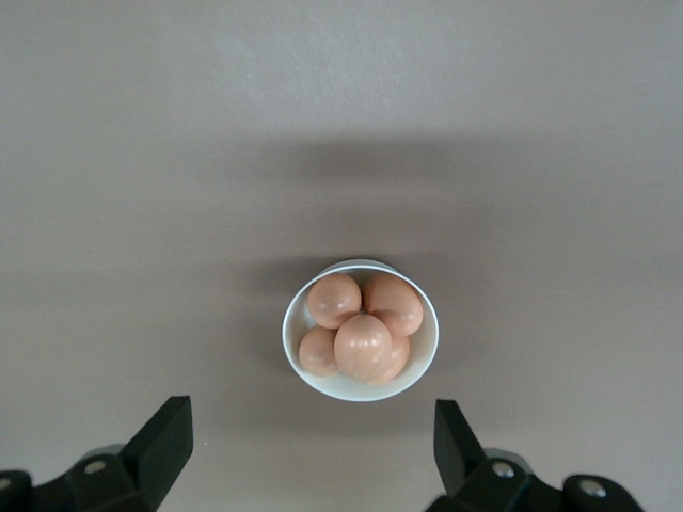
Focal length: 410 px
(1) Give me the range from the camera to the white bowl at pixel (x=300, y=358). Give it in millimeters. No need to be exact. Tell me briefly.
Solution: Roughly 324 mm from the viewpoint.
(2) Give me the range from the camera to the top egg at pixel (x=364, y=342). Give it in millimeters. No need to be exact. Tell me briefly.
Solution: Roughly 289 mm from the viewpoint.
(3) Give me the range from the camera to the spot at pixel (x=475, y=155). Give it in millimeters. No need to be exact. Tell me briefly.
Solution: Roughly 316 mm from the viewpoint.
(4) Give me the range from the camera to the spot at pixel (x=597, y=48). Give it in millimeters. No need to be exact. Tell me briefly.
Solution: Roughly 290 mm from the viewpoint.
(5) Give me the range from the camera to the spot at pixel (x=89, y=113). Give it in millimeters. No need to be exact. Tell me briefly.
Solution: Roughly 308 mm from the viewpoint.
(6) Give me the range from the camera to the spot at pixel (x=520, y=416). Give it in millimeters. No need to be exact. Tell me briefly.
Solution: Roughly 402 mm from the viewpoint.
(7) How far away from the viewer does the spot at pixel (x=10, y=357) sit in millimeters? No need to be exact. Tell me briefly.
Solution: Close to 383 mm.
